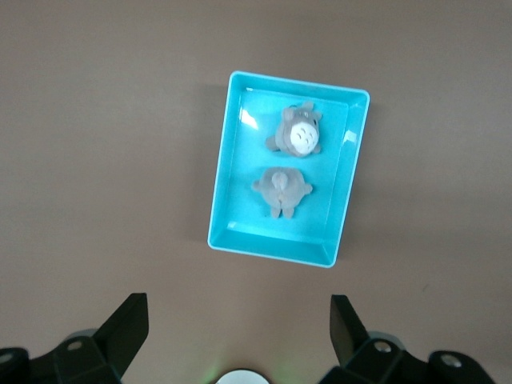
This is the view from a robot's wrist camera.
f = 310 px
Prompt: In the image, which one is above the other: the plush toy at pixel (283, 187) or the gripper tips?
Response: the plush toy at pixel (283, 187)

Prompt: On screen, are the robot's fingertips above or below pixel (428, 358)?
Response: above

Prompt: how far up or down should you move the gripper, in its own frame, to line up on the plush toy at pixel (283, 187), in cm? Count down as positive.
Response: -4.0

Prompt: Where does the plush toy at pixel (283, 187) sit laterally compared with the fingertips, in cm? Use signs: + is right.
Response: +5.6

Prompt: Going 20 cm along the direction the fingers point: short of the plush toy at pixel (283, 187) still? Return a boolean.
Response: true

